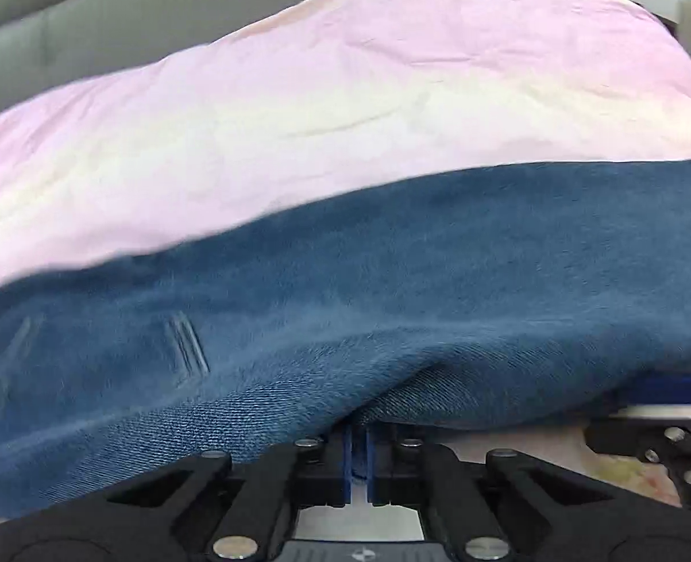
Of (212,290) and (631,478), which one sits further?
(212,290)

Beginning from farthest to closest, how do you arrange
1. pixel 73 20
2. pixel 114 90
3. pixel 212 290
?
pixel 73 20 > pixel 114 90 > pixel 212 290

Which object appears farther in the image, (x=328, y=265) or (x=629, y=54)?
(x=629, y=54)

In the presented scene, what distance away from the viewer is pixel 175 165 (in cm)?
44.0

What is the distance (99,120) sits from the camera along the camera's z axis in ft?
1.855

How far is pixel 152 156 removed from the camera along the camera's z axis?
463 mm

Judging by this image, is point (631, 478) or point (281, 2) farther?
point (281, 2)

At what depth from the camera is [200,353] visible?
250 mm

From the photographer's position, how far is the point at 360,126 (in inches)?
18.37

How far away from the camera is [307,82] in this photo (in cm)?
57.5

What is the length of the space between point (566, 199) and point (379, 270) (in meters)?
0.198

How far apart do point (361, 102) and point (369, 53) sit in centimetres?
20.2

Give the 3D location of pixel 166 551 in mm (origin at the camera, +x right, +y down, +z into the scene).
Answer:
(-29, 41, 53)

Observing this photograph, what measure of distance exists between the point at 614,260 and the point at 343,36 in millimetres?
624

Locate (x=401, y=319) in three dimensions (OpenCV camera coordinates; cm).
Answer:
(3.6, 2.5, 27.1)

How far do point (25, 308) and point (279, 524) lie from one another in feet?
0.902

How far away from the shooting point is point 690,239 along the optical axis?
311 mm

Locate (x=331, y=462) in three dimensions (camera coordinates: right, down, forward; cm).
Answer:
(-0.4, 4.5, 10.1)

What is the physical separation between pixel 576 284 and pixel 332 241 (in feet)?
0.614

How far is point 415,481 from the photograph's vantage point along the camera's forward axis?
0.304 ft

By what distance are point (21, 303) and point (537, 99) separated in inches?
24.49

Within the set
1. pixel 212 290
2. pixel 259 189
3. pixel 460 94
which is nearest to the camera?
pixel 212 290

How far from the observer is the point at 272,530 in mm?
63
